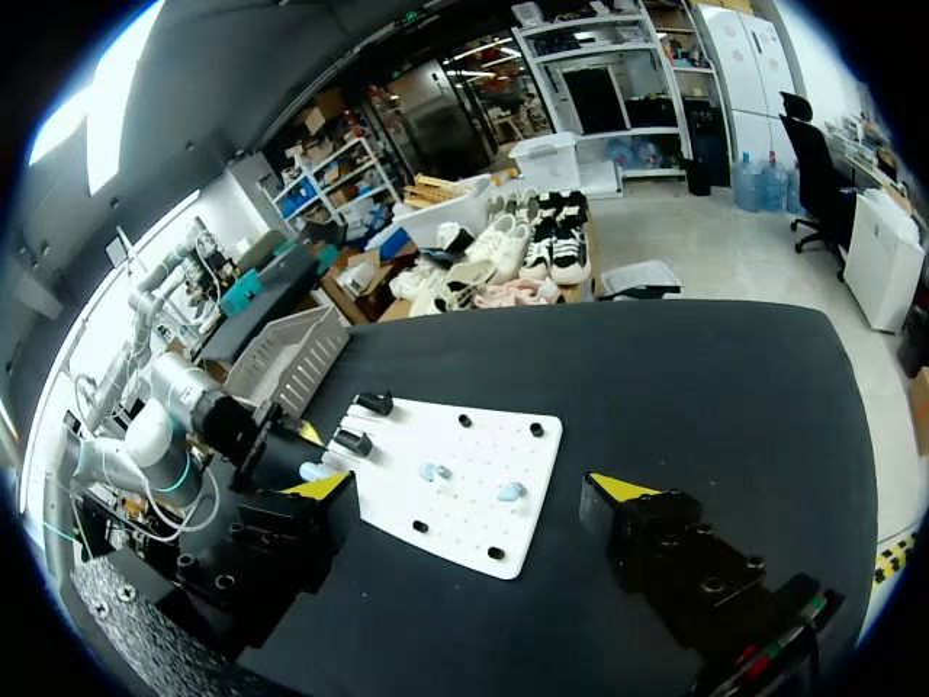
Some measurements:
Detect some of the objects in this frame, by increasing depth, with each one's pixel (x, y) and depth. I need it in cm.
white pegboard: [465, 487], 27.5 cm
black clamp: [375, 402], 37.5 cm
gray plastic crate: [251, 355], 65.3 cm
black sneaker: [569, 262], 78.4 cm
white sneaker: [463, 280], 82.5 cm
white sneaker: [508, 256], 91.6 cm
white sneaker: [492, 237], 95.5 cm
white plastic bin: [469, 211], 108.2 cm
white plastic bin: [547, 163], 109.3 cm

